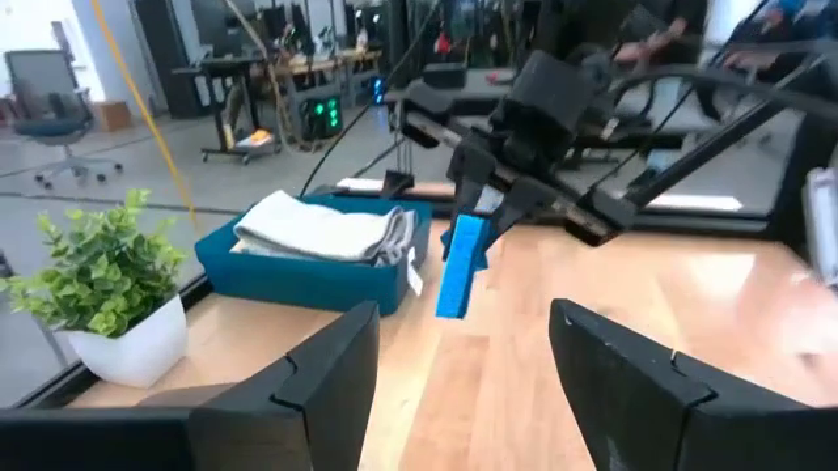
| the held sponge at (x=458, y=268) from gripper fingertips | 13.6cm |
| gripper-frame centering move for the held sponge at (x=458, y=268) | 1.1cm to the right, 4.4cm down |
